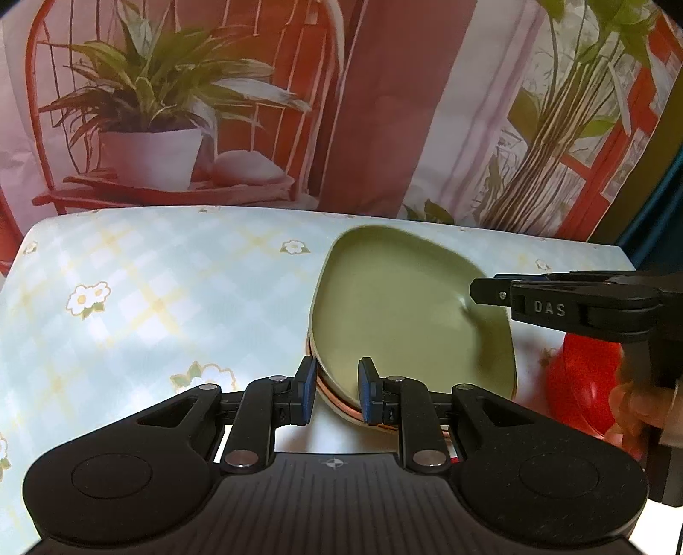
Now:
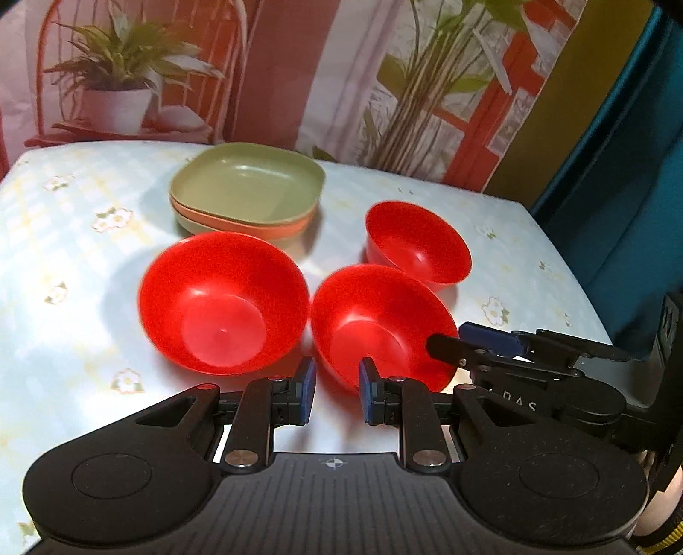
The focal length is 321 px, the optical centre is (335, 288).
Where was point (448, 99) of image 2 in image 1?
[577, 144]
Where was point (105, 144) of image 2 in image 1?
[144, 215]
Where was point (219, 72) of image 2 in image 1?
[303, 103]
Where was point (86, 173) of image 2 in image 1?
[128, 280]
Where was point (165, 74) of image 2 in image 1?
[221, 107]
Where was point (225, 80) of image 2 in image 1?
[313, 113]
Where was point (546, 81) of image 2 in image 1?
[659, 120]
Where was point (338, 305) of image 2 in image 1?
hidden
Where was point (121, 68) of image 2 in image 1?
[151, 100]
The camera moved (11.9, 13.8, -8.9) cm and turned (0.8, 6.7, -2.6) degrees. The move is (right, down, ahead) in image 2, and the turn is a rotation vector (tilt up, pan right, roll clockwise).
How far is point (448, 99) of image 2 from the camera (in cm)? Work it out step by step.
In image 1: (577, 144)
Lens distortion: too large to triangulate
Estimated depth ≈ 45.4 cm
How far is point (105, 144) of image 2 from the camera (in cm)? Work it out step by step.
In image 1: (144, 215)
Lens distortion: too large to triangulate
Estimated depth ≈ 36.1 cm
